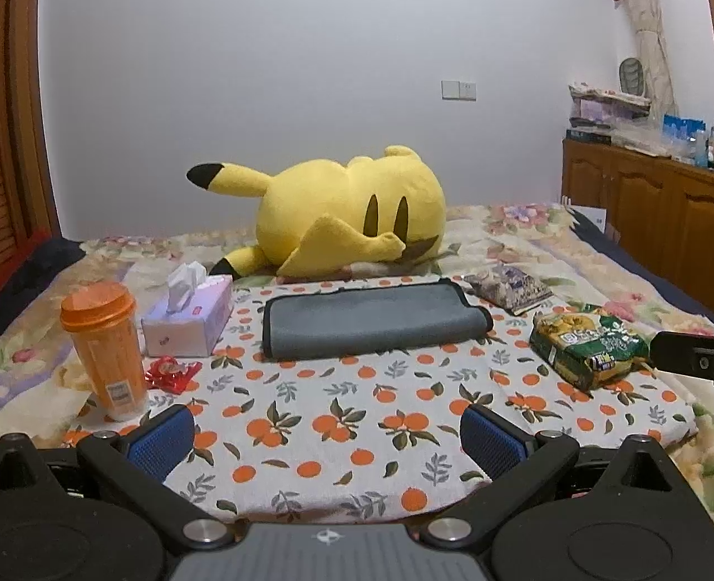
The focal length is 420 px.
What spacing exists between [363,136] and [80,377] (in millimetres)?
1576

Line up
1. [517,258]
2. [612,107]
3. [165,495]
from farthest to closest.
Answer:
[612,107] > [517,258] > [165,495]

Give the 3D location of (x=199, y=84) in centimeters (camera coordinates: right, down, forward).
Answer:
(-66.9, -91.0, 155.6)

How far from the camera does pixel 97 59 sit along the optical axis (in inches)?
55.29

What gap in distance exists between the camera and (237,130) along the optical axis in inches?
65.58

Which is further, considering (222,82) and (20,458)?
(222,82)

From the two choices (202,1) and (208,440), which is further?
(202,1)

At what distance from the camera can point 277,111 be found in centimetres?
166.3

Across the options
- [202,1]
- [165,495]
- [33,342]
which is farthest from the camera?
[202,1]

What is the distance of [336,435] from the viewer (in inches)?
14.65

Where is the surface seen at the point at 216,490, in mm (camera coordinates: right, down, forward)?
(-115, 164, 300)

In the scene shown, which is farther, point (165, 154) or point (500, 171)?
point (500, 171)

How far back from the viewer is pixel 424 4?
1.553 metres

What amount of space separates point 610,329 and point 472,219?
698 millimetres

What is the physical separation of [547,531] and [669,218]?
1.654 meters

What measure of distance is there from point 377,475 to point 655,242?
5.111 feet

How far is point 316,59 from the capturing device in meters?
1.600

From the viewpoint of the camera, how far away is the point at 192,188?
1.723 metres

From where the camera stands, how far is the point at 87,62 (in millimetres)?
1397

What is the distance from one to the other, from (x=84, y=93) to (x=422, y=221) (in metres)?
1.713

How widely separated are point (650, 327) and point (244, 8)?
183.8 cm

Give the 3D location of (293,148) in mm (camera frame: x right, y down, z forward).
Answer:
(-274, -626, 1736)

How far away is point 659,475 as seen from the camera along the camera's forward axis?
0.068m
